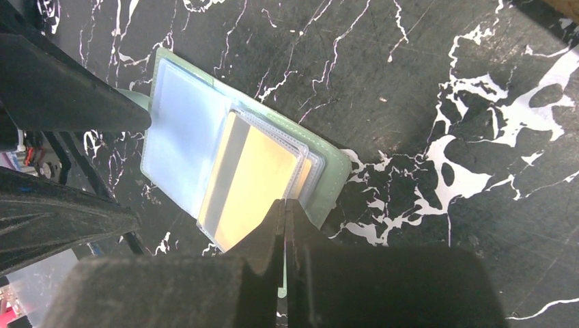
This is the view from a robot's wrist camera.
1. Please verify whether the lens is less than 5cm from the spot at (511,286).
No.
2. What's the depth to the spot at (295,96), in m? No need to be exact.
0.16m.
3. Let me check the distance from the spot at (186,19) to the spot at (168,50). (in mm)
27mm.
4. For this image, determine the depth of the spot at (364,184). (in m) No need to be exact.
0.15m.
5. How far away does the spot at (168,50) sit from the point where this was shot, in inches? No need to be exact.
8in.
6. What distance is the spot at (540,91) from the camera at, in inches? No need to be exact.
4in.
